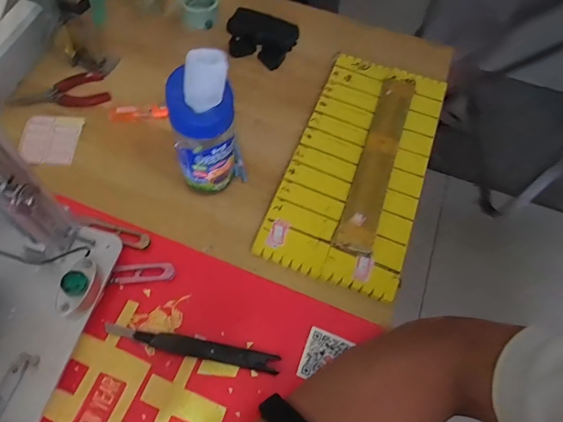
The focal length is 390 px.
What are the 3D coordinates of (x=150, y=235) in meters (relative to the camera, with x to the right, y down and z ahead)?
(-0.150, 0.028, 0.444)

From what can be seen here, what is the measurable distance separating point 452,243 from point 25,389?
129.1 centimetres

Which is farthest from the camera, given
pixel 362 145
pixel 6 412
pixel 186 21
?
pixel 186 21

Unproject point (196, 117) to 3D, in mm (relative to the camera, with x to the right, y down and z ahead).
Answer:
(-82, -90, 374)

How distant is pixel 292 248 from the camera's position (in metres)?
0.448

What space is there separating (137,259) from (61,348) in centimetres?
11.3

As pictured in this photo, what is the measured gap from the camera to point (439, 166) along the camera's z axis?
141.8cm

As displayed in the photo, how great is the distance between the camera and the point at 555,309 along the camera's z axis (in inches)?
51.41

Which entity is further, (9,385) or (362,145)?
(362,145)

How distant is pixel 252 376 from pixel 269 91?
37.8 centimetres

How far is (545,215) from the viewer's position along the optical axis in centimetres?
130.2

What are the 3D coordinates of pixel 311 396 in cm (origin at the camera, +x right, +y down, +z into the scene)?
(2.5, 15.5, 33.2)

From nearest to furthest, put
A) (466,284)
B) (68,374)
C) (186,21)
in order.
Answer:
(68,374) → (186,21) → (466,284)

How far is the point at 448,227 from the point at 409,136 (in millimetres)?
891

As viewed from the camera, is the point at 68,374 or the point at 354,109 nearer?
the point at 68,374

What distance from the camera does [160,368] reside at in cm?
37.9

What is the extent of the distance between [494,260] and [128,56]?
4.093 feet

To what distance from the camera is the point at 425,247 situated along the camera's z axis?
1.378 m

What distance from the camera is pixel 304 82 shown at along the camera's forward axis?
601 millimetres

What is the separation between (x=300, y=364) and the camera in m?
0.396

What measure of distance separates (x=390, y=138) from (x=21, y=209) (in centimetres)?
41.7

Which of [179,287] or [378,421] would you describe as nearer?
[378,421]

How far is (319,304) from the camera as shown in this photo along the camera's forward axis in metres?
0.430
